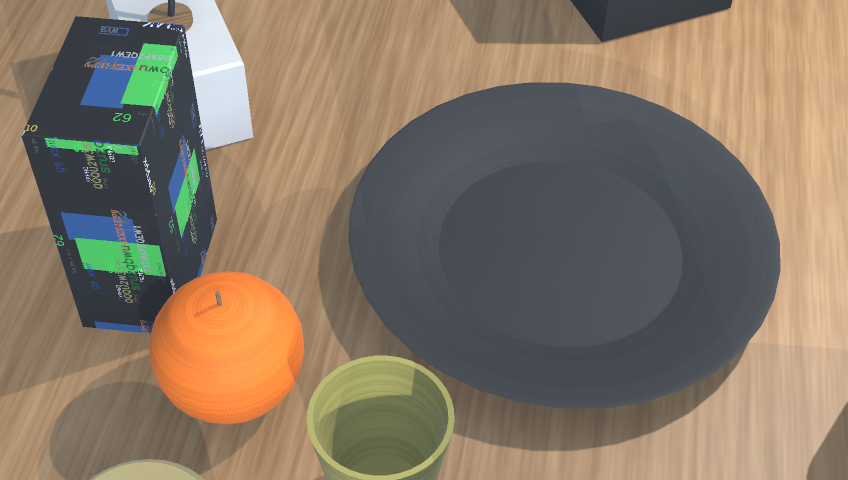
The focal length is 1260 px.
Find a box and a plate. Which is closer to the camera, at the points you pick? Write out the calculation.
Box: at (123, 169), depth ≈ 63.7 cm
Plate: at (564, 245), depth ≈ 78.9 cm
Depths: 63.7 < 78.9
Closer to the camera: box
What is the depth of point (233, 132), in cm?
84.0
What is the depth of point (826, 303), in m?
0.77
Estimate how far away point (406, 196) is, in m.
0.80
